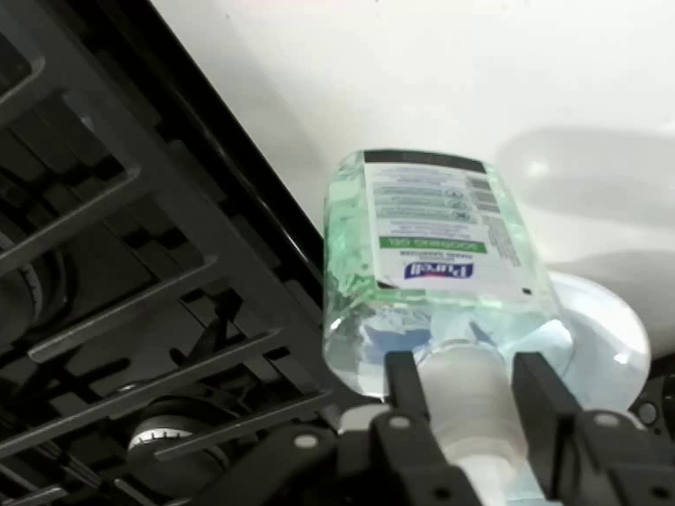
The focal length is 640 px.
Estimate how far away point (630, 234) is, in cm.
30.6
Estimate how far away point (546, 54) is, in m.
0.254
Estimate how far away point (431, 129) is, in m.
0.280
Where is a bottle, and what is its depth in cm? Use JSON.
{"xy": [438, 287], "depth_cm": 17.4}
